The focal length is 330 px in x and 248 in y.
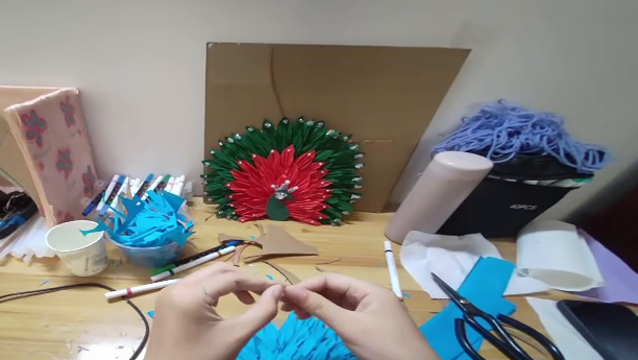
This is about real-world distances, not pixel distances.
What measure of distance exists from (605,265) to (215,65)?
637 mm

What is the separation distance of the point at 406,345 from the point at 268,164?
368mm

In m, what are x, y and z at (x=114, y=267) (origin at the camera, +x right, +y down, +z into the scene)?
(-0.263, 0.147, 0.363)

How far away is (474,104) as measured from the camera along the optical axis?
0.580m

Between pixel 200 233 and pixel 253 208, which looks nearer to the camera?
pixel 200 233

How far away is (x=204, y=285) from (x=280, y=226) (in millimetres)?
342

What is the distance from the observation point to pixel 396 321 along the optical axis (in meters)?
0.222

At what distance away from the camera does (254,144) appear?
0.501 meters

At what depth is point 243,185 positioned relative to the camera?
1.662 ft

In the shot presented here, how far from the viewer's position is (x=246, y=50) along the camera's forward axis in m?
0.444

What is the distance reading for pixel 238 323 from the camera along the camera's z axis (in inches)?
7.18

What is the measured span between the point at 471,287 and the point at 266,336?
0.284 m

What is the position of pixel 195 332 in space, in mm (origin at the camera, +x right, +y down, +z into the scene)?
(-67, 115, 163)

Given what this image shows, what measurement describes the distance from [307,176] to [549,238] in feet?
1.182

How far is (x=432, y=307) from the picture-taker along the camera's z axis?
425 mm

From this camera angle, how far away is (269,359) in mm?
286

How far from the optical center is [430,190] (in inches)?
18.97

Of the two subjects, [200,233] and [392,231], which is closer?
[200,233]

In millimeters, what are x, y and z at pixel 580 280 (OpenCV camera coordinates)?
(310, 173, 510)

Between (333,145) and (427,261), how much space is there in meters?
0.252
